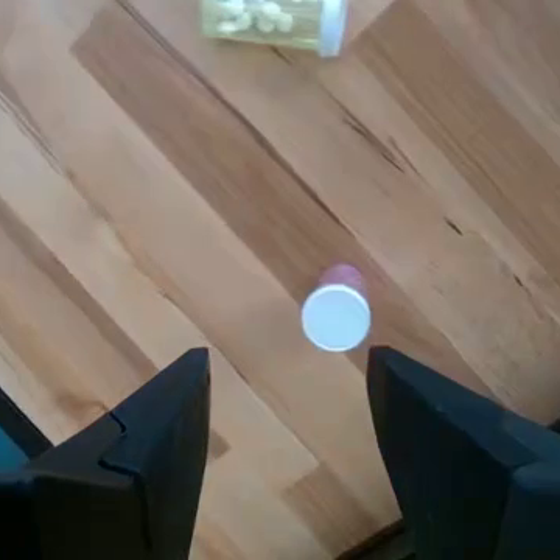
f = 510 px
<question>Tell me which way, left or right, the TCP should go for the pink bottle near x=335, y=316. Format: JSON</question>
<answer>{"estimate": "right"}</answer>
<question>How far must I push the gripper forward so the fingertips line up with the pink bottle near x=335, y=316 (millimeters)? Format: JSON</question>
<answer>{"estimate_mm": 86}</answer>
